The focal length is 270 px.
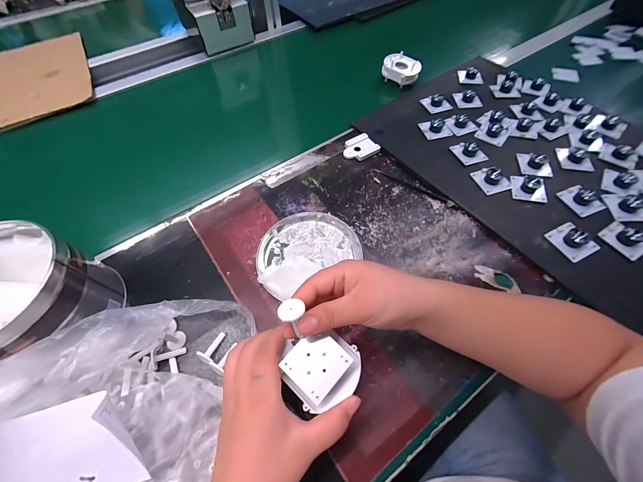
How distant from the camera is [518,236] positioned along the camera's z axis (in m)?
0.352

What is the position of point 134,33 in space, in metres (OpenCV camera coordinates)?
(-0.904, -1.005, 1.325)

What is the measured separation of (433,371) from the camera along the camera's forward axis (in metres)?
0.283

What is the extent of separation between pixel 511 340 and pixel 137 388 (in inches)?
13.76

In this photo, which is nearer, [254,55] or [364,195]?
[364,195]

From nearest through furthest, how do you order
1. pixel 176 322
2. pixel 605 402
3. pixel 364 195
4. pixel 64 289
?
pixel 605 402 → pixel 64 289 → pixel 176 322 → pixel 364 195

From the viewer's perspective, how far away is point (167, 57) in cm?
65.5

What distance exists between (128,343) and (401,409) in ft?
0.845

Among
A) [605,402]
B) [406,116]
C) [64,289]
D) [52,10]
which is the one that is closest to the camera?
[605,402]

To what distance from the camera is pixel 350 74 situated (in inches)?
32.56

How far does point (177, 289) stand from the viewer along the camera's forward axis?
1.106 feet

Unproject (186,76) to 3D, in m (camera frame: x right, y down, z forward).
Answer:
(-0.319, -0.386, 0.645)

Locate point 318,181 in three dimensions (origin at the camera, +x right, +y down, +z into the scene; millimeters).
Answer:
(-5, -91, 420)

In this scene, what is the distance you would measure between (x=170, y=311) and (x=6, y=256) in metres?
0.185

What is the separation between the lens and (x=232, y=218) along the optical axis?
38.9 centimetres

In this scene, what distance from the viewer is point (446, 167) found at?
16.44 inches

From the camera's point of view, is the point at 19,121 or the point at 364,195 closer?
the point at 364,195

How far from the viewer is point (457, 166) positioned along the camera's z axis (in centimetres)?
41.7

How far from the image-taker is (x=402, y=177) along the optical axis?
41.8cm

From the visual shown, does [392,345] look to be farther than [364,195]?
No

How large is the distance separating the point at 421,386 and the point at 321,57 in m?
0.864

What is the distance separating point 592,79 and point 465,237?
533mm

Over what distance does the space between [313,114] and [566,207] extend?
0.770 meters
